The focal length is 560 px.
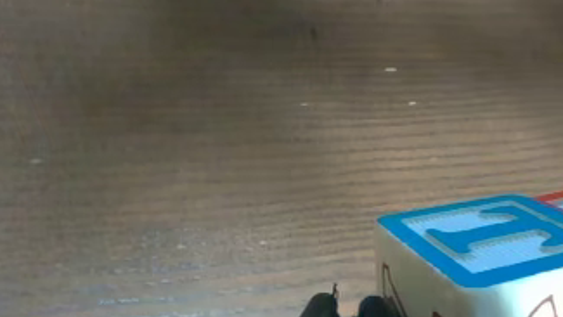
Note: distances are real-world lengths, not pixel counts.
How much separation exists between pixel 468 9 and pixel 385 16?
4.6cm

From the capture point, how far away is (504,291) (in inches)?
2.74

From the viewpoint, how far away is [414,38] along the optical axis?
252mm

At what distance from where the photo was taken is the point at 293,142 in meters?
0.232

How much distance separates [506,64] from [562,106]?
3.7 centimetres

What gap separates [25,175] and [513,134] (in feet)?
0.680

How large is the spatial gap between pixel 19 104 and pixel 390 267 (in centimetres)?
16.6

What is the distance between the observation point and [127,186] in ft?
0.705

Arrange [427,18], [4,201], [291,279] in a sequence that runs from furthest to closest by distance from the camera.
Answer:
[427,18] > [291,279] > [4,201]

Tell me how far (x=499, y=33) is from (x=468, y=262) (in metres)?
0.218

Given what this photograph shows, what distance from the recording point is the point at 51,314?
20.4 cm

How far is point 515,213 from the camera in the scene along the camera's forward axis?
0.092 metres

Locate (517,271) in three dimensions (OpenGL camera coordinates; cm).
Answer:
(3.2, -1.5, -7.3)

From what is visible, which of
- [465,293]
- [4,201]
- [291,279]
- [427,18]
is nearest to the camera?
[465,293]

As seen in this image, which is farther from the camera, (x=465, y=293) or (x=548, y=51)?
(x=548, y=51)

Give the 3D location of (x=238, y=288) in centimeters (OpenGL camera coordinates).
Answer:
(-1.5, -4.9, -22.0)

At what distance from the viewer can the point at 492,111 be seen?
0.847 ft

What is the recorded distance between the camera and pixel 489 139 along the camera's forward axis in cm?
25.6

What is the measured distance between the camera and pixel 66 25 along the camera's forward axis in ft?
0.709

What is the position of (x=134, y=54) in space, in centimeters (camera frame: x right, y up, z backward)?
(-5.5, 4.0, -22.1)

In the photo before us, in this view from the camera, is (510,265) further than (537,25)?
No

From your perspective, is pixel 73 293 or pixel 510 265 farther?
pixel 73 293

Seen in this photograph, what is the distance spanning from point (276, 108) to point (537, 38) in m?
0.143
